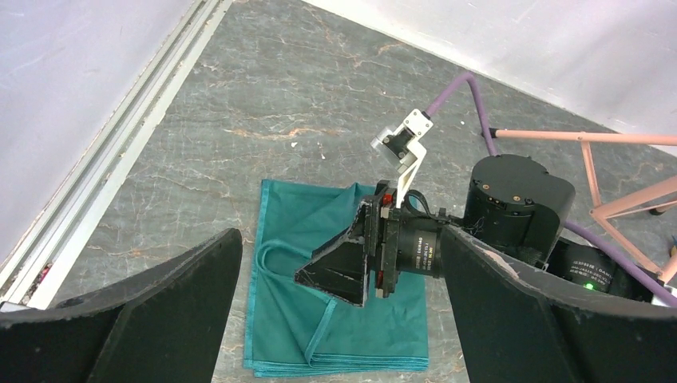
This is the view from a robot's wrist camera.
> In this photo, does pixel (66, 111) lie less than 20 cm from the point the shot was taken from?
no
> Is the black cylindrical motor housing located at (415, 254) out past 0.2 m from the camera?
yes
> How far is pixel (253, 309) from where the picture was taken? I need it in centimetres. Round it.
about 41 cm
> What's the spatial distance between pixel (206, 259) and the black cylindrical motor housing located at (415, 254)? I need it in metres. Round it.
about 0.22 m
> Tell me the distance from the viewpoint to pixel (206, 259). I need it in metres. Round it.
about 0.11 m
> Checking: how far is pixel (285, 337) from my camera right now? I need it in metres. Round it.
about 0.40 m
